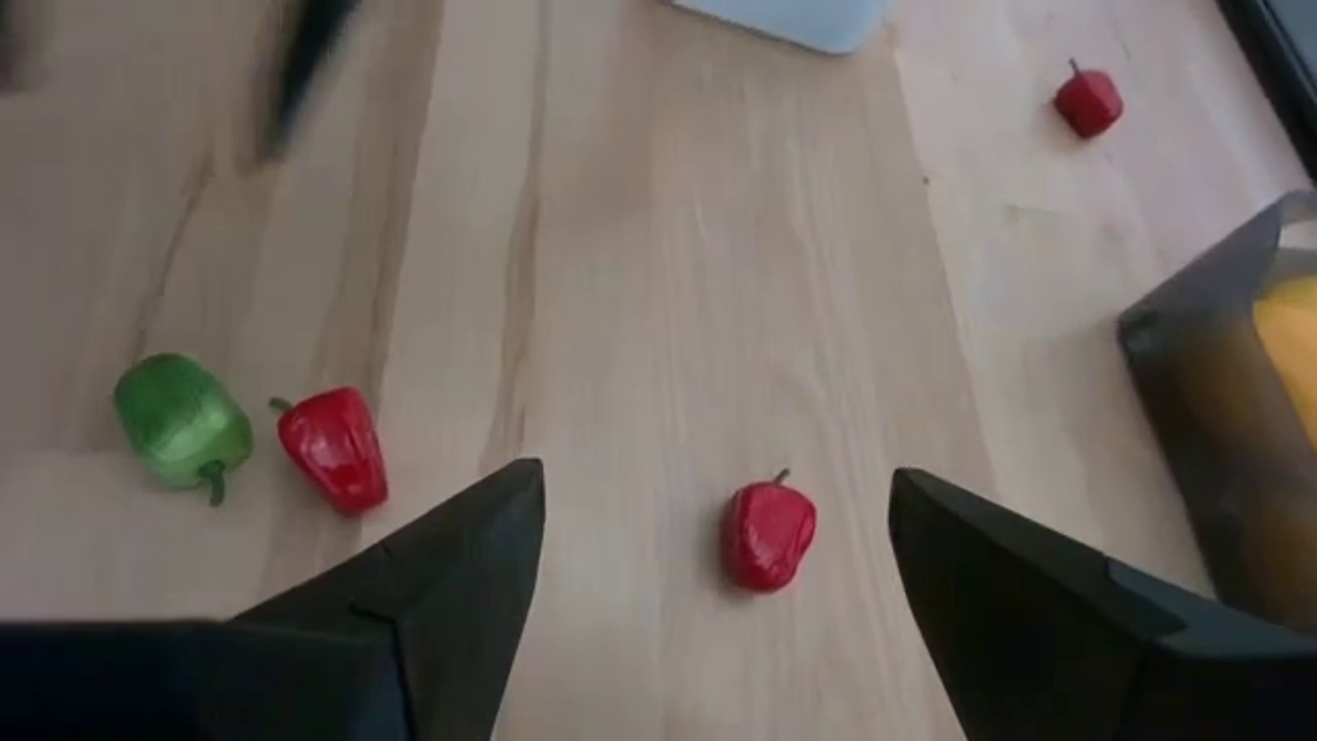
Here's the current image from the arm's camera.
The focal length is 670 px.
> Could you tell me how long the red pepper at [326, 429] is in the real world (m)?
0.036m
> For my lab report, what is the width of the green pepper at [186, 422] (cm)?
3.8cm
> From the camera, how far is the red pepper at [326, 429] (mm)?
190mm
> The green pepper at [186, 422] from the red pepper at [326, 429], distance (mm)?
36mm
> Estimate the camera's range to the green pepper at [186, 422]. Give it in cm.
18.2cm
